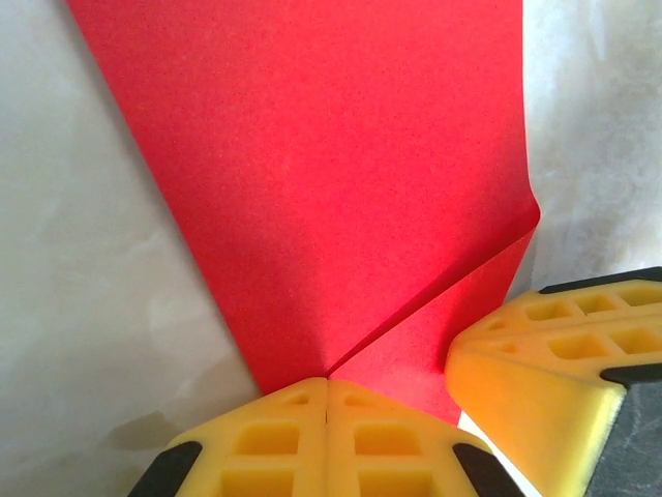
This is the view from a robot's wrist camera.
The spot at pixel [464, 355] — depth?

4.1 inches.

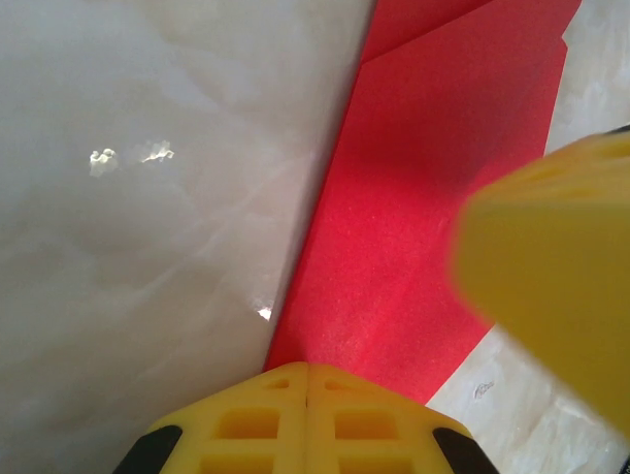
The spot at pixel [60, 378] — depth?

2.4 inches.

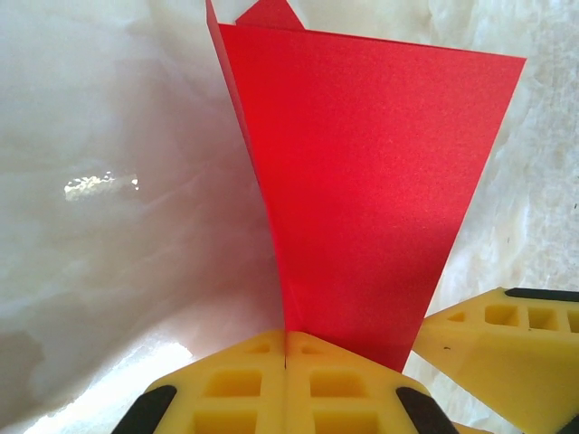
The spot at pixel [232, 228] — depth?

4.6 inches.

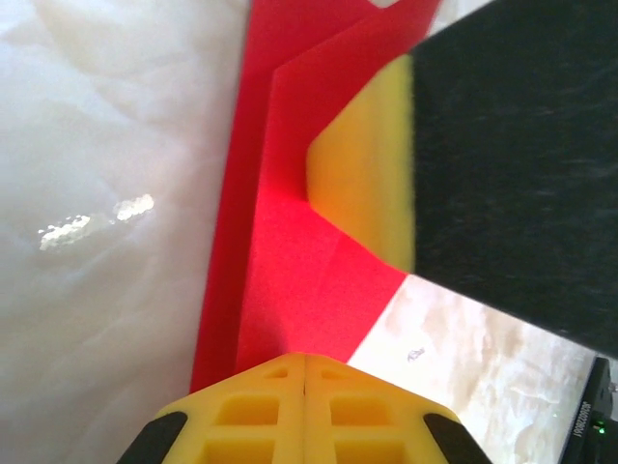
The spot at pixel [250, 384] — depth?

2.9 inches.

